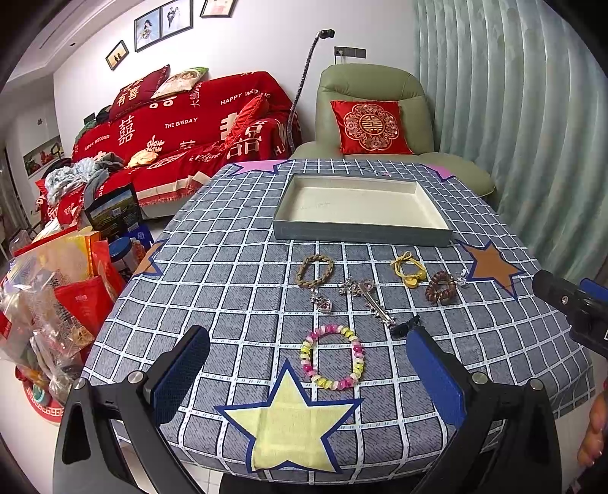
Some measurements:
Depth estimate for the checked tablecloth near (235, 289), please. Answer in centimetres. 29.5
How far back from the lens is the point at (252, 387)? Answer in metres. 0.196
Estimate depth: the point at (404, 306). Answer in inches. 10.4
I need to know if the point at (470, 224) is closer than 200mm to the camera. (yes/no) No
